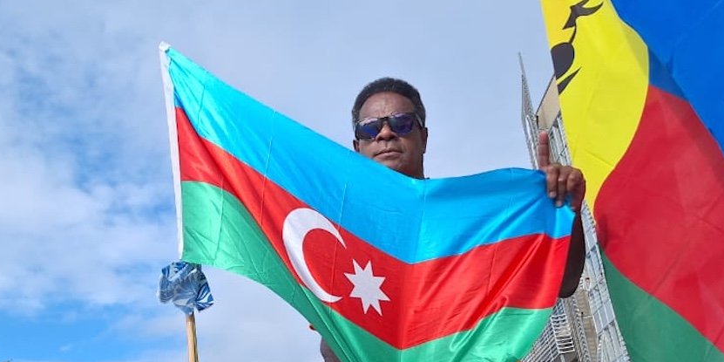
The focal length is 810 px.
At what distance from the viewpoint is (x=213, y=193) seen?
145 inches

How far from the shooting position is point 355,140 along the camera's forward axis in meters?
3.51

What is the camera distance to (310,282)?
10.2ft

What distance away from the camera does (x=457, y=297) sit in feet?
9.77

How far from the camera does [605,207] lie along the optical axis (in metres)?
3.65

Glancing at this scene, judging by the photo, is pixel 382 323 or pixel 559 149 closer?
pixel 382 323

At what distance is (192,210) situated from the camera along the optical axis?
365cm

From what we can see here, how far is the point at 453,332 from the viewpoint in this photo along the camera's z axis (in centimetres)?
286

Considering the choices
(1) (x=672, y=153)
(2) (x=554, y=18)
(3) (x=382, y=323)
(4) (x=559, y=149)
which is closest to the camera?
(3) (x=382, y=323)

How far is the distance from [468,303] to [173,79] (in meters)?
2.02

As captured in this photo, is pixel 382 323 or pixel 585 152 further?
pixel 585 152

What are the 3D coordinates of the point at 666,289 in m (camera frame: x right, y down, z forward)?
(1.25, 0.44, 3.28)

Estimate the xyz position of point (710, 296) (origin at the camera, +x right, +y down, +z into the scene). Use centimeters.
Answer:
(140, 46, 322)

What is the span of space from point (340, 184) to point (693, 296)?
4.94 feet

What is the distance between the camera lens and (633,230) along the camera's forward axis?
3.46m

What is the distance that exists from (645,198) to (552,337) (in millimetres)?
28828

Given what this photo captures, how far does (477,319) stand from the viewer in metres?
2.90

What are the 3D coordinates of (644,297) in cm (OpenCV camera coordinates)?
(117, 48, 331)

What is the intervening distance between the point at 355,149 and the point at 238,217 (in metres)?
0.60

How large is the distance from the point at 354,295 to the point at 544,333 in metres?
30.1

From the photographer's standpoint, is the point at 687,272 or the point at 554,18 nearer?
the point at 687,272

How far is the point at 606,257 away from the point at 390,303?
1.06 meters

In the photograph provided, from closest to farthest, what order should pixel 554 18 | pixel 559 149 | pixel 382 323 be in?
pixel 382 323
pixel 554 18
pixel 559 149
